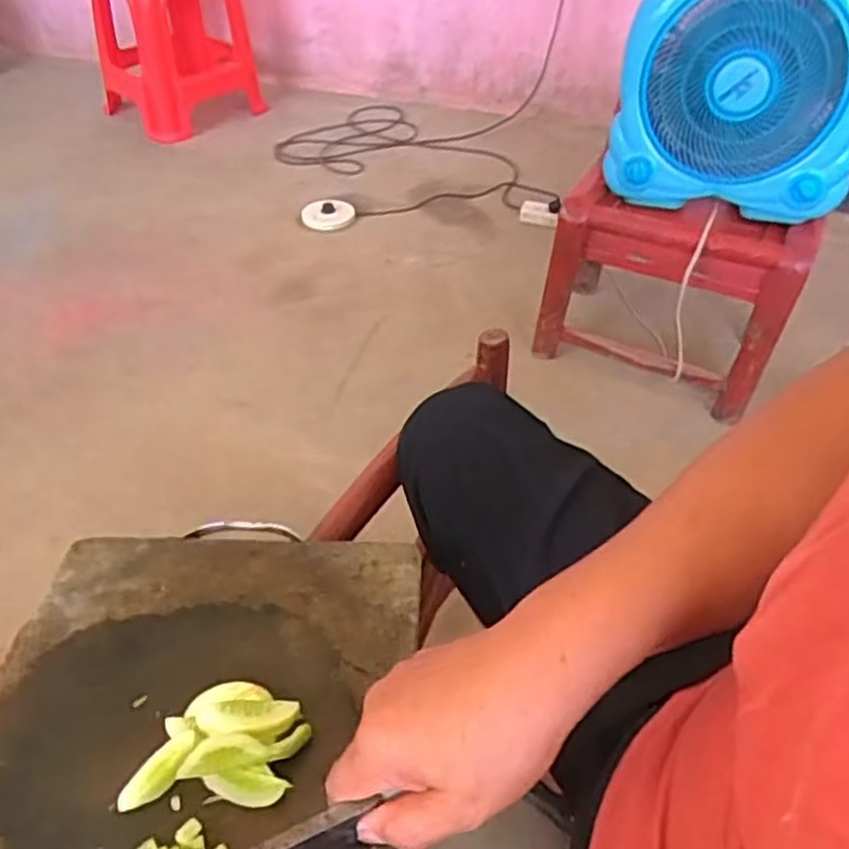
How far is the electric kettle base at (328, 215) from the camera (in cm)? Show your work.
Endpoints: (300, 218), (356, 213)
True size ≈ 13.0 cm
Size in the image = √((356 - 300)² + (218 - 213)²) = 56 px
Focal length ≈ 740 px
Distance from the camera = focal length × true size / size in the image = 740 × 13.0 / 56 = 171.8 cm
